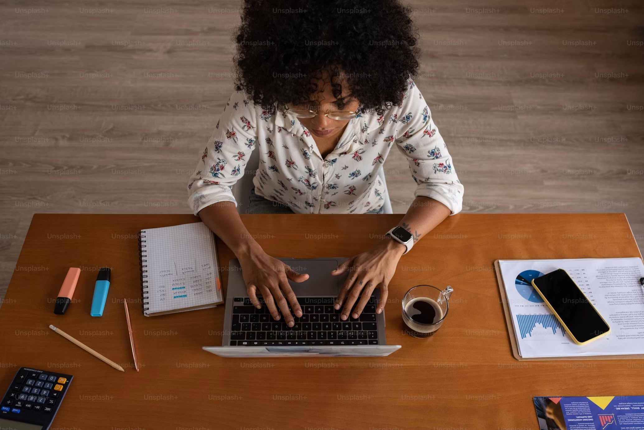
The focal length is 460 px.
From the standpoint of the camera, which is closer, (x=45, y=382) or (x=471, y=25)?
(x=45, y=382)

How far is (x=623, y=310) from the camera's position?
3.72ft

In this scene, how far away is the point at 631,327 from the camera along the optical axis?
1108 millimetres

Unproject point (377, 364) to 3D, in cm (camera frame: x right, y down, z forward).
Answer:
(13, 34, 106)

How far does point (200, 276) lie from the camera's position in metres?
1.20

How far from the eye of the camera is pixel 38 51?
9.74 feet

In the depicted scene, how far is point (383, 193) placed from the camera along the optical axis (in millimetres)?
1686

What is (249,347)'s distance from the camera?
3.30 feet

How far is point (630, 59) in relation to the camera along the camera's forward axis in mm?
2912

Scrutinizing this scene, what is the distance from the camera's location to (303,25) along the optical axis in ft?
3.05

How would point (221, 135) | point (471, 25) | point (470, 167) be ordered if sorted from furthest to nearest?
point (471, 25) → point (470, 167) → point (221, 135)

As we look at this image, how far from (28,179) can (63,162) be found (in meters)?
0.19

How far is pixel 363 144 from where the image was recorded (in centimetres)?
138

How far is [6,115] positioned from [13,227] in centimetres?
82

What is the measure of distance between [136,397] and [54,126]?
2192mm

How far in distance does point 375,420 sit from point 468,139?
1.98 meters

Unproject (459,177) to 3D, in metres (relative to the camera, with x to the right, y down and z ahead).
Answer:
(0.74, -0.20, 2.47)

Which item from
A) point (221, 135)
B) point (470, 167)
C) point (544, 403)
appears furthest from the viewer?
point (470, 167)

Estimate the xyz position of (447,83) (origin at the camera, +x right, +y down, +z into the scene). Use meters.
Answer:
(0.78, -0.81, 2.83)

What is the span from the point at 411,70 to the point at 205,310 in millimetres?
795

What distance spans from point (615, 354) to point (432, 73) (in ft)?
7.15

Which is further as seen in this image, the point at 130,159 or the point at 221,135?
the point at 130,159

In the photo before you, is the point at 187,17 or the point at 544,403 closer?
the point at 544,403
